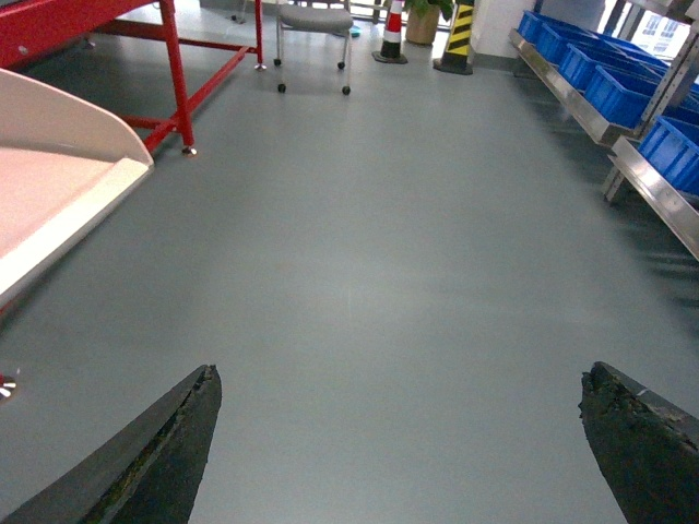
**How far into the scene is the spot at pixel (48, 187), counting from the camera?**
11.4 inches.

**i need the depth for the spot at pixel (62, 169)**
11.8 inches.

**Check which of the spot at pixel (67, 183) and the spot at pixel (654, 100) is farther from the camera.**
The spot at pixel (654, 100).

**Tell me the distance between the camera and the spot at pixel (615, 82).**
85.6 inches.

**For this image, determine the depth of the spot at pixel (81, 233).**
11.0 inches.

